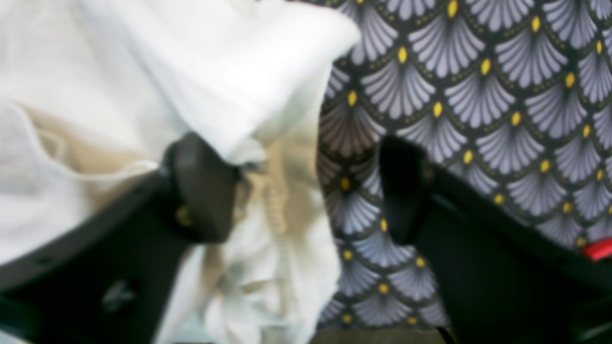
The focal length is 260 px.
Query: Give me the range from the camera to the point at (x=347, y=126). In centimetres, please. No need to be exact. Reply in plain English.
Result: The point at (x=347, y=126) sits 12 centimetres from the camera.
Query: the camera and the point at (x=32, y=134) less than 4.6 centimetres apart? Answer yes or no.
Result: no
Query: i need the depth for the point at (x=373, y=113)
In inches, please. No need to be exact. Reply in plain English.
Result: The point at (x=373, y=113) appears at a camera distance of 5 inches.
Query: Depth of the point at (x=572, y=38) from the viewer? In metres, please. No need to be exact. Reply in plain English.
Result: The distance from the camera to the point at (x=572, y=38) is 0.11 metres.
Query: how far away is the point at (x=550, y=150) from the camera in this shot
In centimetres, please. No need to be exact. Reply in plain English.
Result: The depth of the point at (x=550, y=150) is 12 centimetres.
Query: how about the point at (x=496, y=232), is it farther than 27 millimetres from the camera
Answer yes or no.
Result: yes
